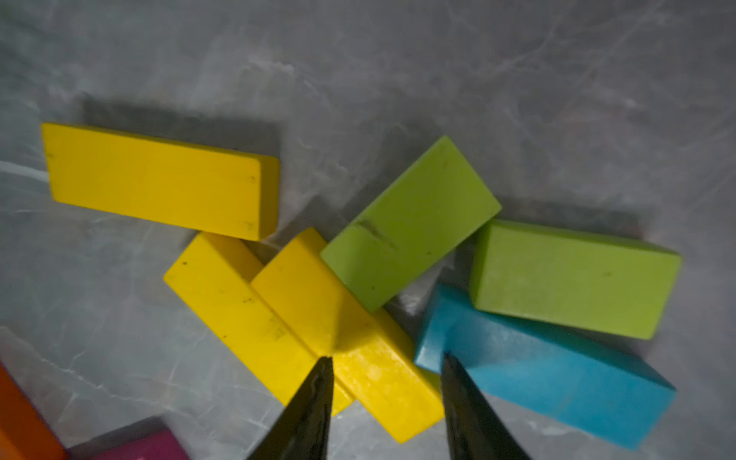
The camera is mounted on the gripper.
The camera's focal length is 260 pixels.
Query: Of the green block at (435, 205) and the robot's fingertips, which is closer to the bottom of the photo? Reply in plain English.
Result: The robot's fingertips are closer to the bottom edge than the green block at (435, 205).
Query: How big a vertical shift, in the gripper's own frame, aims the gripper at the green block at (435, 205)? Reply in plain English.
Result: The end-effector-frame vertical offset from the gripper line to the green block at (435, 205) comes out to 5.4 cm up.
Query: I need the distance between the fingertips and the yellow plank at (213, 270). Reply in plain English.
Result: The Euclidean distance from the gripper fingertips to the yellow plank at (213, 270) is 7.7 cm.
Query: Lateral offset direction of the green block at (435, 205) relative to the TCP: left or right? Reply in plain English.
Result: Compared with the jaws, the green block at (435, 205) is off to the right.
